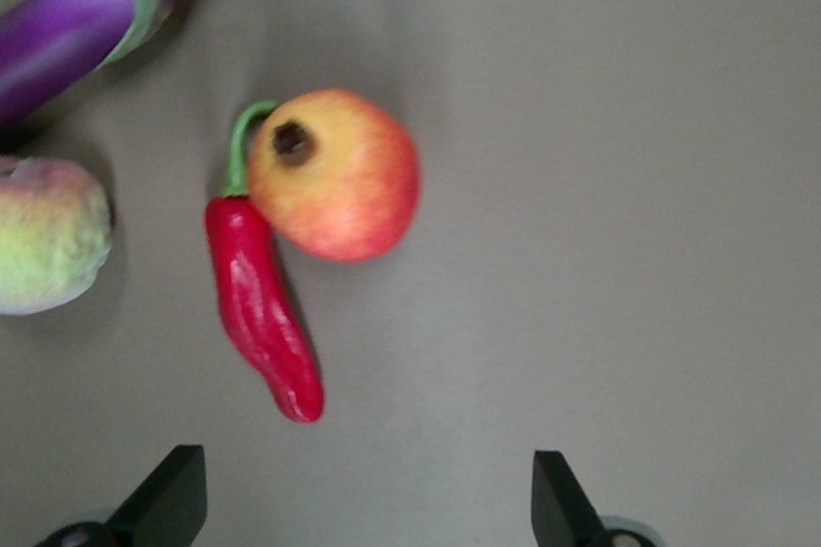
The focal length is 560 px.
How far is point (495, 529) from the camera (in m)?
0.366
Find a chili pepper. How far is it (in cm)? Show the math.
Position in the image: (264, 310)
Edges: (232, 130), (282, 411)
Size in the image = √((282 − 232)² + (411 − 130)²) = 285 px
Real size ≈ 15.1 cm
Distance = focal length × real size / size in the image = 560 × 15.1 / 285 = 29.7 cm
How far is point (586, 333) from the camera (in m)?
0.330
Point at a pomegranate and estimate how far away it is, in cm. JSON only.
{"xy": [332, 173], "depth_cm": 22.3}
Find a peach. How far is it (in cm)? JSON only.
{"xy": [20, 233], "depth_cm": 22.9}
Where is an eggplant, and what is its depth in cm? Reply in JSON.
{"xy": [58, 43], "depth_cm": 23.5}
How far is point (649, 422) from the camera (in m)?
0.352
